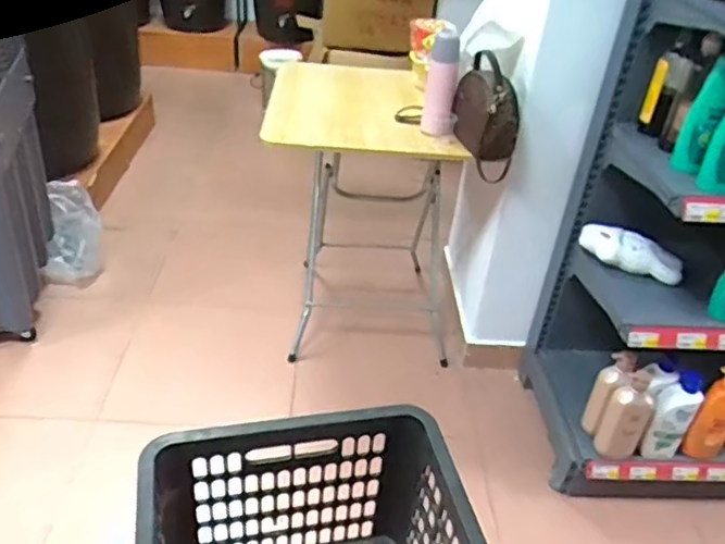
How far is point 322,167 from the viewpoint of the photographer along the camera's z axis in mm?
1835

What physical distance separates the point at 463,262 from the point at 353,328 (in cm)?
39.9

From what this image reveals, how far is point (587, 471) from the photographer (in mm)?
1500

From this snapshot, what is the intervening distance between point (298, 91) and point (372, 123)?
309mm

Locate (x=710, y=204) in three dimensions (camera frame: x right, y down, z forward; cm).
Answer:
(62.5, -12.2, 115.6)

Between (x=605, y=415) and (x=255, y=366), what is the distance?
978 millimetres

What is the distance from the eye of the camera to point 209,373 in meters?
1.874

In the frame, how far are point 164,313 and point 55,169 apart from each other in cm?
79.6

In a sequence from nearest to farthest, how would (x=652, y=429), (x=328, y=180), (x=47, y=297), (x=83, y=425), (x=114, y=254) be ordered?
(x=652, y=429) → (x=83, y=425) → (x=328, y=180) → (x=47, y=297) → (x=114, y=254)

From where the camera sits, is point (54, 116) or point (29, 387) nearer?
point (29, 387)

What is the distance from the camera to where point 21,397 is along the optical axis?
5.512ft

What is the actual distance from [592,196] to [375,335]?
0.787 m

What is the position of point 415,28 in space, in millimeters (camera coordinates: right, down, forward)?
(151, -688, 1821)

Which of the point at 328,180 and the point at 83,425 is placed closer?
the point at 83,425

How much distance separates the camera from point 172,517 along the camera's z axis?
33.81 inches

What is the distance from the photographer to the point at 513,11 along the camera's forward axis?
1.512m

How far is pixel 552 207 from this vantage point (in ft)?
5.257

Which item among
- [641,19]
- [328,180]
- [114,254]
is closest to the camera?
[641,19]

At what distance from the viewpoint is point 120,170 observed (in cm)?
272.1

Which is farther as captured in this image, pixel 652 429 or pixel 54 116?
pixel 54 116

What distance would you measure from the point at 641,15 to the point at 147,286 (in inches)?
62.44

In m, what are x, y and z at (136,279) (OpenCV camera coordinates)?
(-0.743, 0.023, 2.113)

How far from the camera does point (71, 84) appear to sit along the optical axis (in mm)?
2269
